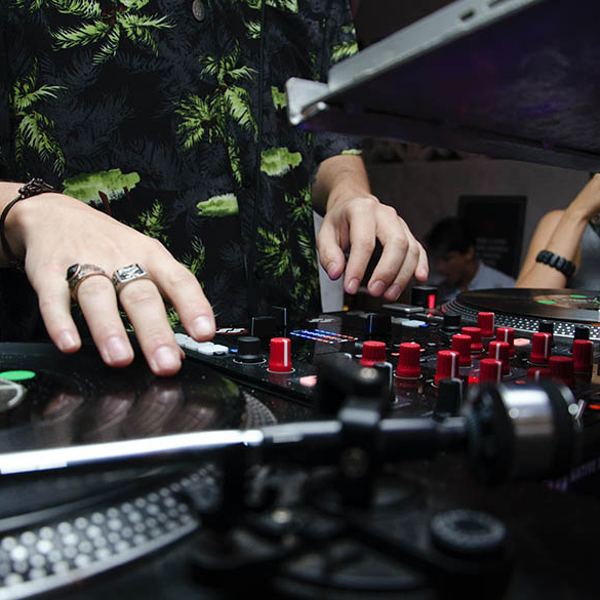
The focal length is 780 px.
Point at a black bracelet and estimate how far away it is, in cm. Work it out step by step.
Pixel: (22, 195)
Edge pixels: (5, 256), (35, 177)
Apparent size = √((35 - 5)² + (256 - 177)²) = 85 px
Real size ≈ 6.3 cm
Depth = focal length · real size / apparent size = 780 · 6.3 / 85 = 57.8 cm
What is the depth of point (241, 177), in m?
0.93
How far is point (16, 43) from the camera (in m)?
0.75
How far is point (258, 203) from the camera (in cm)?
95.0
